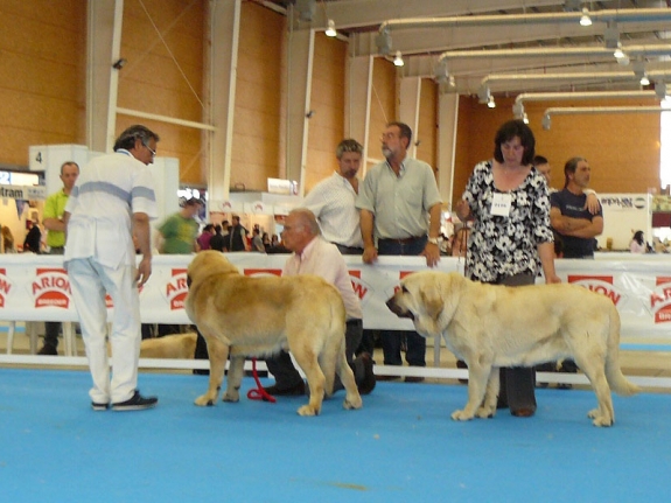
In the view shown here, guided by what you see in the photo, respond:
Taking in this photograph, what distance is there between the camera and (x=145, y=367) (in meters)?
6.66

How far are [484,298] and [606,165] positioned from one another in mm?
31368

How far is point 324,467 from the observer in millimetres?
3567

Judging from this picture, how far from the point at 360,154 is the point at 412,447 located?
2.54m

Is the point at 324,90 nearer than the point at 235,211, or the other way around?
the point at 235,211

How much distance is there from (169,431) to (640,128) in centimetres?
3245

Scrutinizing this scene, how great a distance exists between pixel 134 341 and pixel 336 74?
22.7m

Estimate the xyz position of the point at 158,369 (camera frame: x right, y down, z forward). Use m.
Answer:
(-1.41, 0.94, 6.90)

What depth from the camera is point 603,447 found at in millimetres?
3950

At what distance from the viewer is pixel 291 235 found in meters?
5.17

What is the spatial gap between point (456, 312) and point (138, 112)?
16149mm

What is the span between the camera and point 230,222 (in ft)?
68.2

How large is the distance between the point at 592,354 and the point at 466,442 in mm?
820

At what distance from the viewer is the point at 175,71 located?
2113 cm

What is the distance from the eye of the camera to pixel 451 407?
507 cm

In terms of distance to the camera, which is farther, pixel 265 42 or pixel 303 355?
pixel 265 42

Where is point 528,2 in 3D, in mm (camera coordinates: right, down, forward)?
(4512, -5824, 20239)

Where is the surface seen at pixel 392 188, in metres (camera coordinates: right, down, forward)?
(0.39, -0.43, 5.92)

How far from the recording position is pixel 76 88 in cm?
1899

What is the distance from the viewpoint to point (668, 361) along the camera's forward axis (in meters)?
7.82

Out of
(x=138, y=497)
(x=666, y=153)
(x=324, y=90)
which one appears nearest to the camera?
(x=138, y=497)

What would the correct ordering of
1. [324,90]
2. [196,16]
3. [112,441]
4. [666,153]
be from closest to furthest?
[112,441] → [196,16] → [324,90] → [666,153]

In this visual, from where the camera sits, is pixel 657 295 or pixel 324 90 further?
pixel 324 90
